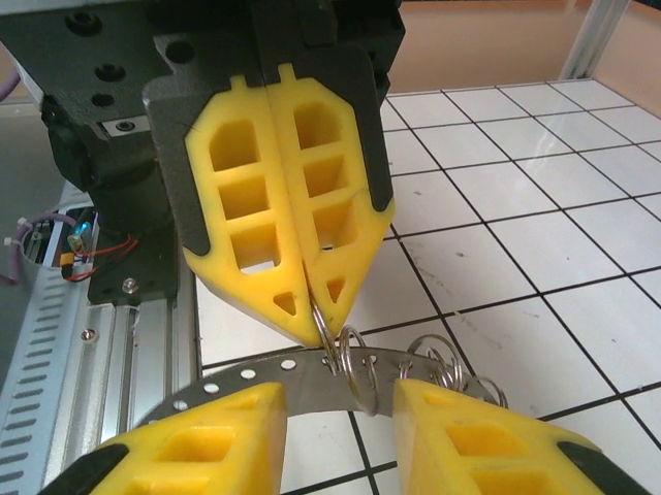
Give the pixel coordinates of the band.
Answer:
[300,376]

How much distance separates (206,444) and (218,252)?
0.039m

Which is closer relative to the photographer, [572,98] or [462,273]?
[462,273]

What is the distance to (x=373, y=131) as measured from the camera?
0.099 m

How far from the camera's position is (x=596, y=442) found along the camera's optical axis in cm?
27.8

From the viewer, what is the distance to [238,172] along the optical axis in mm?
91

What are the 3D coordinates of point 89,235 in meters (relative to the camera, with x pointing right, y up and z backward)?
(-0.230, 0.015, -0.386)

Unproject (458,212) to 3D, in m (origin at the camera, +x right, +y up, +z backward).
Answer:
(0.139, 0.042, -0.444)

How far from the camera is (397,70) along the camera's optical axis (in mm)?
687

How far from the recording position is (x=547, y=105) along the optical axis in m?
0.639

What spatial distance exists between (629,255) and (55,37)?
488mm

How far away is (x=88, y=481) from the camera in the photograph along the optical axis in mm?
56

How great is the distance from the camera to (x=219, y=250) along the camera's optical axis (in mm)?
91

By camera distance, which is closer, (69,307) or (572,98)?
(69,307)

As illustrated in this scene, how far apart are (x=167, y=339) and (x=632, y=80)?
2.729ft

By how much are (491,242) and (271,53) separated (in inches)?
14.51

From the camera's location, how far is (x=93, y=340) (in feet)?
1.031

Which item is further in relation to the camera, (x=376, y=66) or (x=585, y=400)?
(x=585, y=400)
